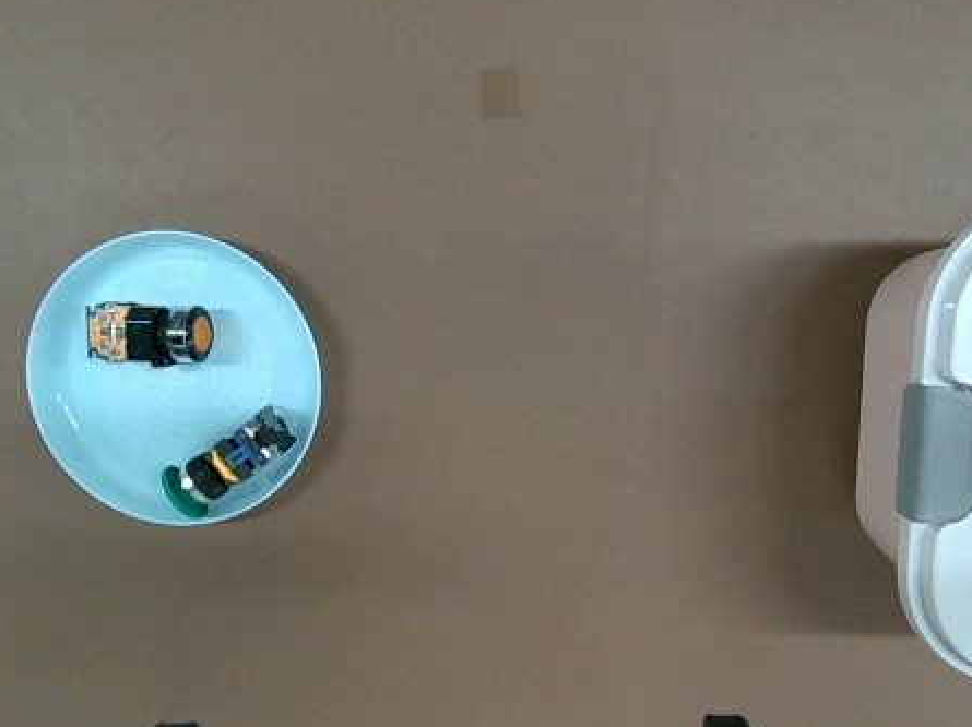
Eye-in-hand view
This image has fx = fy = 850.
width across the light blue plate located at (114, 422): 18 centimeters.
